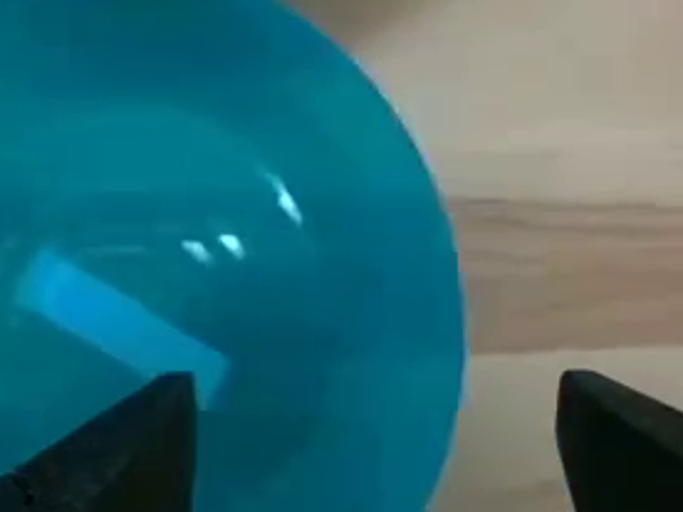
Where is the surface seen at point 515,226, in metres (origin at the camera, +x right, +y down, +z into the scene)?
(0.039, -0.007, 0.183)

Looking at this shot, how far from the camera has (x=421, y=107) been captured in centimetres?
18.0

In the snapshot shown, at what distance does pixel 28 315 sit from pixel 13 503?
9.4 centimetres

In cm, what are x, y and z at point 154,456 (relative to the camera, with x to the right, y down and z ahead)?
(-1.9, 2.1, 8.2)

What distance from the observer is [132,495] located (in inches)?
2.99

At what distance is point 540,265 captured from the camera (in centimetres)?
18.3

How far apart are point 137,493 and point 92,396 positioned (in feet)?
0.272

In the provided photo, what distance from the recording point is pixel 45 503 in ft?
0.218

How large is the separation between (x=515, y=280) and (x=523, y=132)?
0.111 feet

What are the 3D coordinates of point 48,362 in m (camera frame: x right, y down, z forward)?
(-0.057, 0.021, 0.154)

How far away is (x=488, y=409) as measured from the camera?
7.03 inches

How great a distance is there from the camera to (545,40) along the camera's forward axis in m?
0.187

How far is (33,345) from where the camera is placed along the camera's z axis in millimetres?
154

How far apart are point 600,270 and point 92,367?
113 mm

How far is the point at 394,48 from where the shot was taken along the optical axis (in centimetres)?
18.1

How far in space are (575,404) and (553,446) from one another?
8.3 centimetres

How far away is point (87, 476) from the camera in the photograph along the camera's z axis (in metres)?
0.072
